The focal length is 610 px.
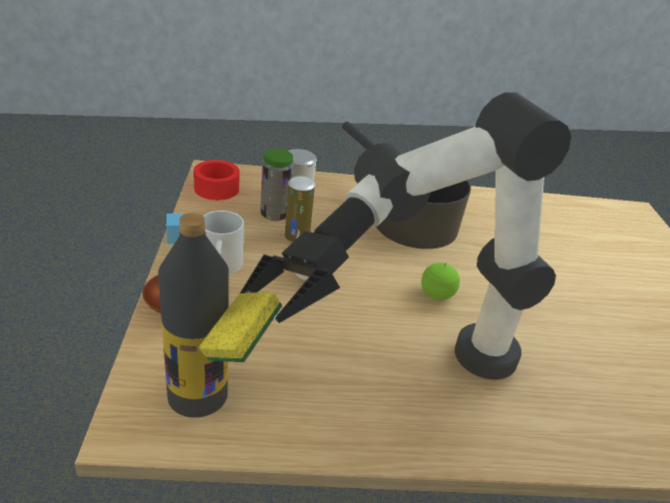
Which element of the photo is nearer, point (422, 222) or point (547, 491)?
point (547, 491)

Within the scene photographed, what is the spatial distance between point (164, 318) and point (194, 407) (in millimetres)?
155

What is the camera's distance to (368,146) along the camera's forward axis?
1402 millimetres

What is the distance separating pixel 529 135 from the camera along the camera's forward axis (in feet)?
2.367

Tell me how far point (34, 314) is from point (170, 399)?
5.412ft

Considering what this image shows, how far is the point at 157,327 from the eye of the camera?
1.022 m

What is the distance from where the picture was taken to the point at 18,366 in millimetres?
2072

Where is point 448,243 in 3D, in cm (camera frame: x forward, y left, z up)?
(131.8, -24.7, 1.9)

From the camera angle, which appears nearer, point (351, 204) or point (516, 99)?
point (516, 99)

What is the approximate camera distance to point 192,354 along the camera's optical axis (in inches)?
31.84

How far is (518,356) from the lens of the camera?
1.007 meters

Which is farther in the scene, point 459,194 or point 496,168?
point 459,194

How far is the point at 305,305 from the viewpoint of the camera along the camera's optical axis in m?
0.753

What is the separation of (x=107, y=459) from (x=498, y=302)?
1.979 ft

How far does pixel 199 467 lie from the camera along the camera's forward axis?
2.679 feet

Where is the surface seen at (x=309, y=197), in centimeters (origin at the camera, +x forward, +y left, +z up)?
(120.4, 5.0, 10.8)

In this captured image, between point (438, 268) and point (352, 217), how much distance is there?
35.1 centimetres
